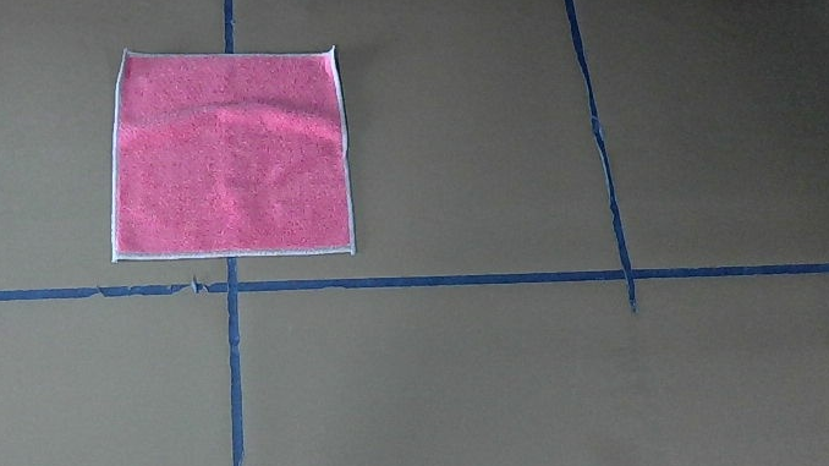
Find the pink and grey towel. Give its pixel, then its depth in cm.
(215, 154), 88.8 cm
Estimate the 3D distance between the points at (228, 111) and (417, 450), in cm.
39.2
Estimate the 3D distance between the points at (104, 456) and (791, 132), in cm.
80.3
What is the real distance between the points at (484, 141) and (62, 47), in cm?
47.6
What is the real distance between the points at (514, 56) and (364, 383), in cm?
41.5
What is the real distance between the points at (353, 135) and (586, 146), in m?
0.25
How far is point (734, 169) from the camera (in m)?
0.92
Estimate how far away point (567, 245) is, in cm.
87.1
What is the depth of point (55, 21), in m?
0.95
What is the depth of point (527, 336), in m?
0.82
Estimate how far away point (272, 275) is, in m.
0.84
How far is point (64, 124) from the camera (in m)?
0.90
